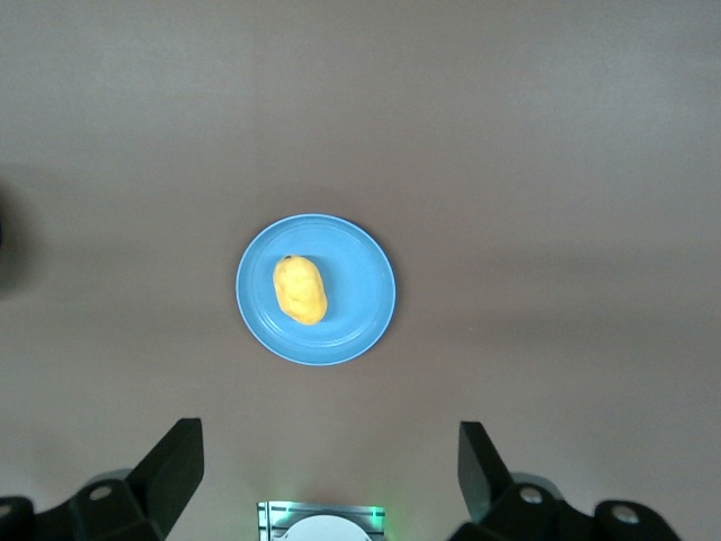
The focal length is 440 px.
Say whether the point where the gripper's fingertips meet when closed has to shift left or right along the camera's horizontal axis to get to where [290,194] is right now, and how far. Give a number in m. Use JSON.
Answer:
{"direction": "left", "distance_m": 0.078}

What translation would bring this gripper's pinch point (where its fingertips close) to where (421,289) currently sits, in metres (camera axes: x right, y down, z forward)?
(0.085, -0.038, 0.394)

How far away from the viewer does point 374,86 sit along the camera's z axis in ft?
1.61

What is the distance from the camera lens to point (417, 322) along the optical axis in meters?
0.57

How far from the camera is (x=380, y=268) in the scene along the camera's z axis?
538mm

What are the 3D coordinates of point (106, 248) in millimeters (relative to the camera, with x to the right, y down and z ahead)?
(-331, -31, 557)

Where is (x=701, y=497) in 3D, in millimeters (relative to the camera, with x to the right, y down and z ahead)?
(495, 330, 635)

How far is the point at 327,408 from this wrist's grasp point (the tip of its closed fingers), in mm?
470

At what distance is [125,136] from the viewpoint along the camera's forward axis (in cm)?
51.7

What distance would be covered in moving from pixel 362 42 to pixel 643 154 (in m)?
0.35

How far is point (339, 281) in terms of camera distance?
1.809ft

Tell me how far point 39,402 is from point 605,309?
2.614 ft

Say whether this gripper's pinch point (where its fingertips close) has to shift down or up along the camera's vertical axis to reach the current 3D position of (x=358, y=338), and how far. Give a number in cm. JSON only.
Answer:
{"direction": "down", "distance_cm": 2.6}

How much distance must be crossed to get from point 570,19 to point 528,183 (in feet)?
0.58

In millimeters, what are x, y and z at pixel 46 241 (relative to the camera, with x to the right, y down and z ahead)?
(-409, -39, 558)

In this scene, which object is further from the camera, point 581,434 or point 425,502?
point 425,502

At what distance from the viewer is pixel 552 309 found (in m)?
0.56

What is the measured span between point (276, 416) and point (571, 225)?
1.537ft

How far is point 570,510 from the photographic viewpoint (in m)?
0.11

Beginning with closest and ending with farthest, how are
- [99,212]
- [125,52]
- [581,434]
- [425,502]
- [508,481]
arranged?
1. [508,481]
2. [125,52]
3. [99,212]
4. [581,434]
5. [425,502]

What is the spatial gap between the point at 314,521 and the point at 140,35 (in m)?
0.69

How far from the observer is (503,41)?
475 mm

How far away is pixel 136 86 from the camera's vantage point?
1.643 feet

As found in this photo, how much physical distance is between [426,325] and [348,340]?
10.4 cm

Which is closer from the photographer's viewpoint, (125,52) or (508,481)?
(508,481)

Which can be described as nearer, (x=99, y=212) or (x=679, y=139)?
(x=679, y=139)

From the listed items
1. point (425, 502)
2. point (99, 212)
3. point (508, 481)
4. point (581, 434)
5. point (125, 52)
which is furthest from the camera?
point (425, 502)
